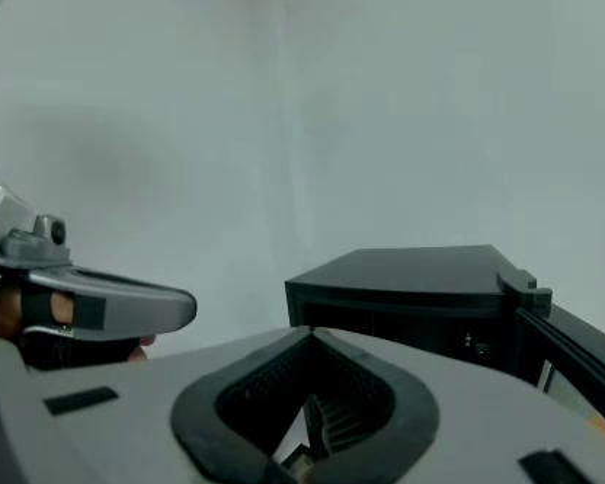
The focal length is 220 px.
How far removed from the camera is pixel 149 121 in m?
0.478

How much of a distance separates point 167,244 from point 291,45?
855 mm

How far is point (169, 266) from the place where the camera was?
21.45 inches

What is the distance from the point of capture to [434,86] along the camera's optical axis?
449 mm

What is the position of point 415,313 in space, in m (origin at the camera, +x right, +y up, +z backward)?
(0.149, -0.097, -0.268)

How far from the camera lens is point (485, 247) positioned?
425mm

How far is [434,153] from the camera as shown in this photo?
1.615 feet

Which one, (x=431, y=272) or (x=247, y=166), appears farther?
(x=247, y=166)

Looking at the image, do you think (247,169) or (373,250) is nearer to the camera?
(373,250)

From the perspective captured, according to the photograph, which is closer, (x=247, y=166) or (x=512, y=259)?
(x=512, y=259)

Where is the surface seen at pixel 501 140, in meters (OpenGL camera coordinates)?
(0.484, 0.241, -0.384)

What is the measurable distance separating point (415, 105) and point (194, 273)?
2.575 ft

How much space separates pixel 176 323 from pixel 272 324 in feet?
2.489

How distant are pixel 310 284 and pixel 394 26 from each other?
0.781 metres

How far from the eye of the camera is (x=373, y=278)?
1.161 ft

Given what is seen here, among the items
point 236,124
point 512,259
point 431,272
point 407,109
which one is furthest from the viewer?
point 236,124

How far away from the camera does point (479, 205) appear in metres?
0.449

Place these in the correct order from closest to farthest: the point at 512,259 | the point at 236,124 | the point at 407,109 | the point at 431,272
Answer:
the point at 431,272
the point at 512,259
the point at 407,109
the point at 236,124

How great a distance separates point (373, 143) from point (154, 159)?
61.2 cm

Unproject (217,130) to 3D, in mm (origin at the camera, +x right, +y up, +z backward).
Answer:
(-289, 370, -658)

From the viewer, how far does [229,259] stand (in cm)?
70.1

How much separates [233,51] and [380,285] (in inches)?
38.23

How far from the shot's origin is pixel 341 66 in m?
0.589
